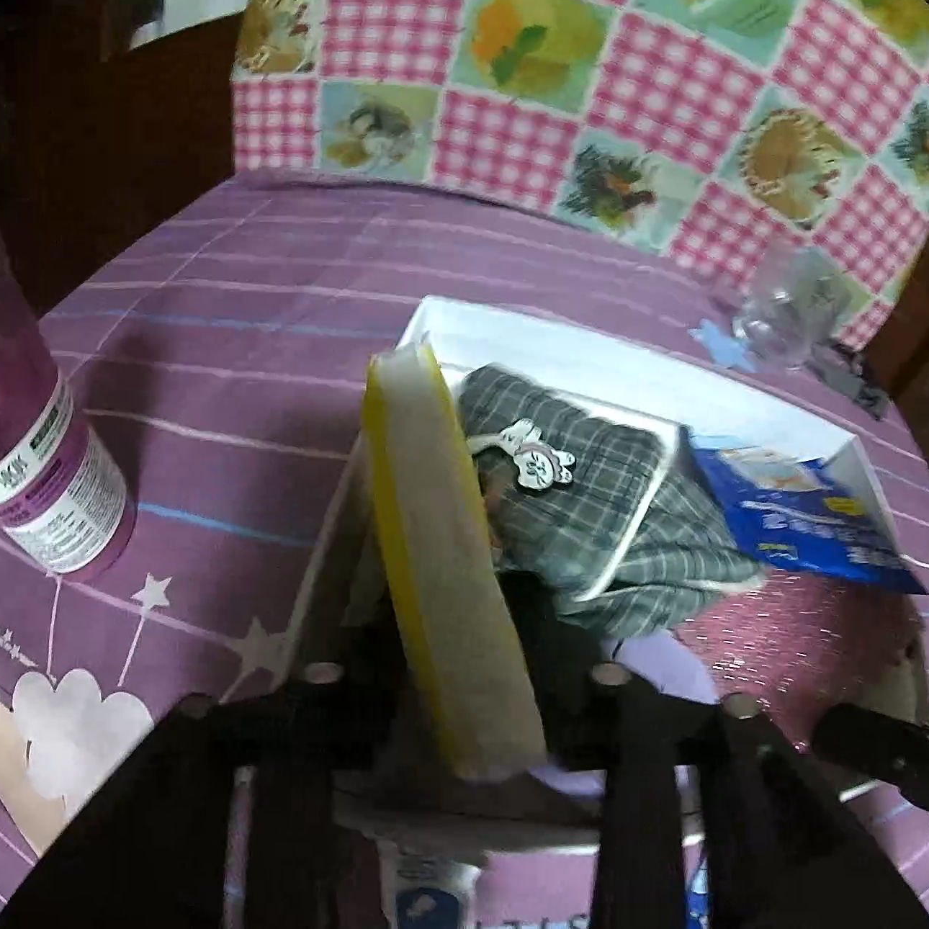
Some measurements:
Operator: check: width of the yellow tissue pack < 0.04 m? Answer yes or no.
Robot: yes
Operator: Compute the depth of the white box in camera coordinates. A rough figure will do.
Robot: 0.19 m
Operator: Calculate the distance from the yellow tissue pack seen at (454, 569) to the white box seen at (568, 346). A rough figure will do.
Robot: 0.14 m
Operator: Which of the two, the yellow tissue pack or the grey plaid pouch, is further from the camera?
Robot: the grey plaid pouch
